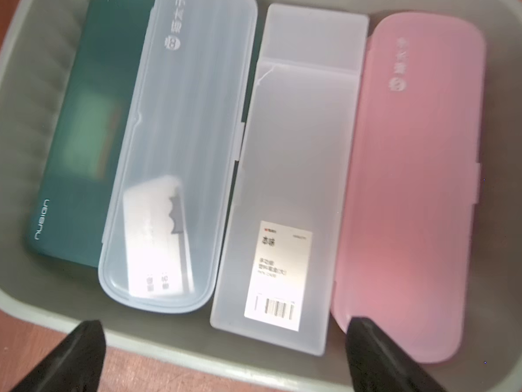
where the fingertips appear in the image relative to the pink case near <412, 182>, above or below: Below.
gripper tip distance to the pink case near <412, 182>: 16.4 centimetres.
